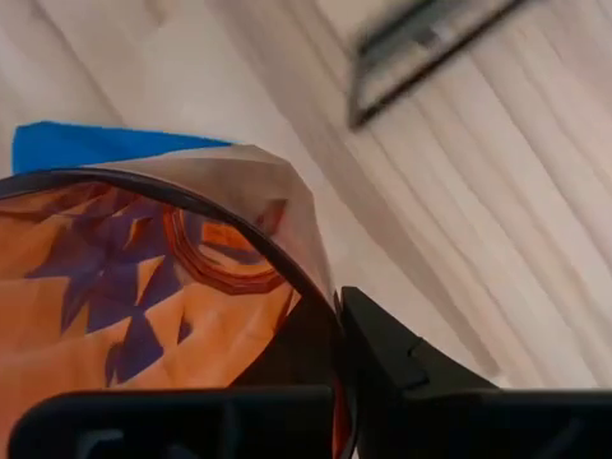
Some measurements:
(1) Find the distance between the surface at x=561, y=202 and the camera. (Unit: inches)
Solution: Around 12.8 in.
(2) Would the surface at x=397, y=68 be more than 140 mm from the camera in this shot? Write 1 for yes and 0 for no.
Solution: 1
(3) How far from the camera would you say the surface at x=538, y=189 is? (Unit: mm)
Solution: Around 325 mm.
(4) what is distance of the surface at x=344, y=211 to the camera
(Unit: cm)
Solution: Around 33.6 cm.
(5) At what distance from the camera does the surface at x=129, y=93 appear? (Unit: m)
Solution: Around 0.340 m.
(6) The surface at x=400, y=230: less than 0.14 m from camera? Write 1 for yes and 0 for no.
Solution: 0
